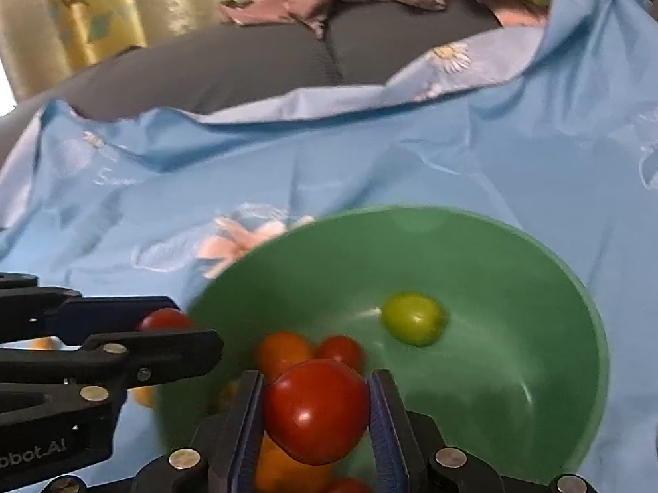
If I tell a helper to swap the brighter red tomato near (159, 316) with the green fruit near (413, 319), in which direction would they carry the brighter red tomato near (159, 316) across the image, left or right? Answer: Right.
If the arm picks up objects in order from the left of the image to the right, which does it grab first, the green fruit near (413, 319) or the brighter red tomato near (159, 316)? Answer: The brighter red tomato.
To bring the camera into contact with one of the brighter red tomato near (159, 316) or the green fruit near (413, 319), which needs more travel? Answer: The green fruit.
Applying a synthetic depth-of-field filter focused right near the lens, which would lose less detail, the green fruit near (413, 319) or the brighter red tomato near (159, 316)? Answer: The brighter red tomato.
